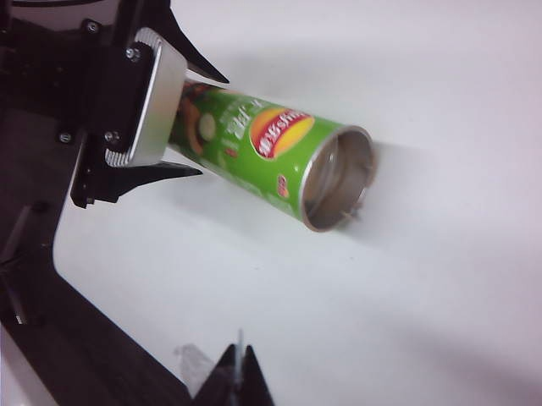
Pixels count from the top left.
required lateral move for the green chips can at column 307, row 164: right
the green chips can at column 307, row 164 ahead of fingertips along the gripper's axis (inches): 5.2
